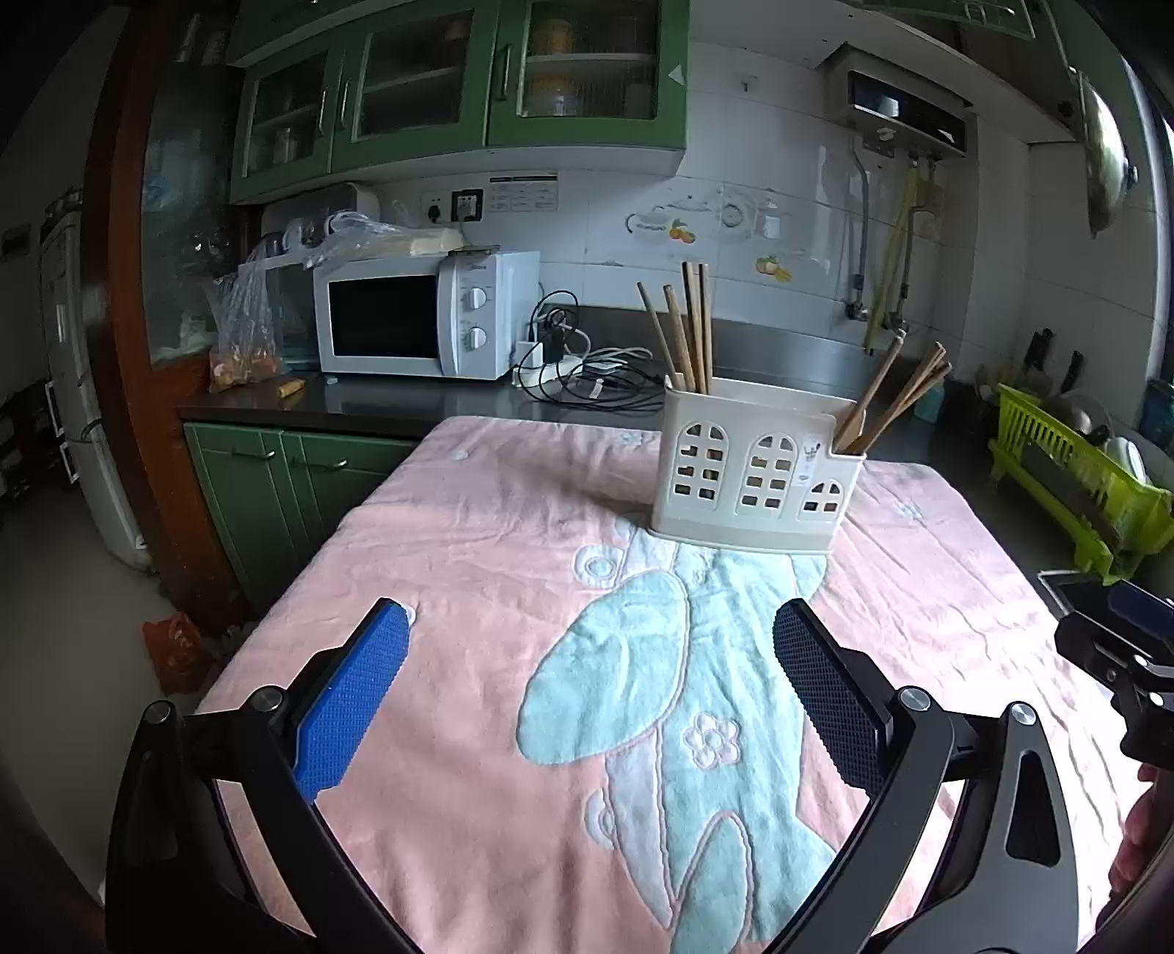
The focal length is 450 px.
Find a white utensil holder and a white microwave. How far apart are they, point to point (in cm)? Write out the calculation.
White utensil holder: pixel (752, 475), depth ~ 37.7 cm
White microwave: pixel (434, 316), depth ~ 78.2 cm
Difference in the image plane ~ 52.9 cm
Depth difference = 78.2 - 37.7 = 40.5 cm
Total distance = sqrt(difference in the image plane**2 + depth difference**2) = sqrt(52.9**2 + 40.5**2) = 66.6 cm
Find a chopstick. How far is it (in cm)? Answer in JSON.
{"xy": [850, 428], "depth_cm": 34.3}
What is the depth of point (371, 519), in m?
0.410
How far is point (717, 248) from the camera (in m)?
0.991
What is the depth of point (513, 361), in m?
0.879
